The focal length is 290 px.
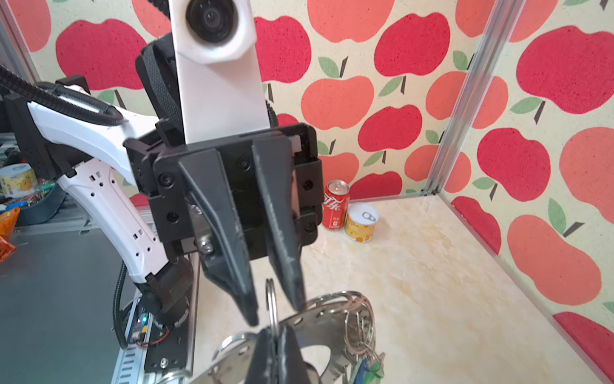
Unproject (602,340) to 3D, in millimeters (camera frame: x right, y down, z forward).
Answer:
(538, 256, 605)

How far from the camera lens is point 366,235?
0.74 m

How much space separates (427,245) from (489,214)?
187 mm

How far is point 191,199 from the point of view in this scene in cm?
13.9

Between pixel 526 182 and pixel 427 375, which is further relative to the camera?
pixel 526 182

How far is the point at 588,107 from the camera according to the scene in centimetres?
58.1

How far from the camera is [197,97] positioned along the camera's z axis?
0.14 meters

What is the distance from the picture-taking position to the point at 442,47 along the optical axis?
28.01 inches

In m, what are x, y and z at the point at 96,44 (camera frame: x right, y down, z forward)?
(-0.425, -0.277, 0.517)

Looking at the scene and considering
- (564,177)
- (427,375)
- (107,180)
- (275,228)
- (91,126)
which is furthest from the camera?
(564,177)

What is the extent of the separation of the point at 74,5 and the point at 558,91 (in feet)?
3.12

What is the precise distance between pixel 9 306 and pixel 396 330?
2.565 feet

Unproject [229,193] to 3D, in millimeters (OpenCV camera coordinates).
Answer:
(-33, 0, 119)

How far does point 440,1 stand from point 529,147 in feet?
1.19

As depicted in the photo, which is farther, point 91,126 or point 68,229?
point 68,229

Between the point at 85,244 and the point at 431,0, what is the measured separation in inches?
38.01

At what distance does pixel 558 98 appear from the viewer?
0.62m

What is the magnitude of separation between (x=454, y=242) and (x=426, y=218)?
9.0 centimetres

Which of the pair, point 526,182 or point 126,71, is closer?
point 126,71

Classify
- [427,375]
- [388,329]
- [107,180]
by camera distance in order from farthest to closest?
[388,329] > [427,375] > [107,180]

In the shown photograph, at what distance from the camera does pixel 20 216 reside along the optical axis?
65.4 centimetres

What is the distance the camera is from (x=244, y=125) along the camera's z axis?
0.537 ft

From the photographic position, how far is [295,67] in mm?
643
